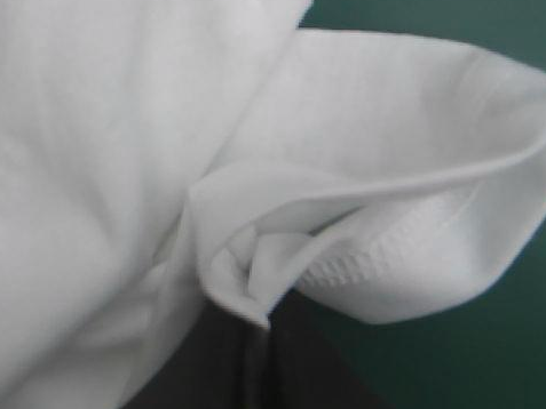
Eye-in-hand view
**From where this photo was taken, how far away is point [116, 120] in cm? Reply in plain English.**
Somewhere near 11.3 centimetres.

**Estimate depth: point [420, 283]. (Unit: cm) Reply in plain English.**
Point [420, 283] sits about 11.9 centimetres away.

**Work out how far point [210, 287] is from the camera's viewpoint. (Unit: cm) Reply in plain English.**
Looks like 10.8 centimetres.

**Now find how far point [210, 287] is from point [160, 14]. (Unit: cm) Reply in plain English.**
5.5 centimetres or so.

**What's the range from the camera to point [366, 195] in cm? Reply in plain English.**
I'd say 11.6 centimetres.

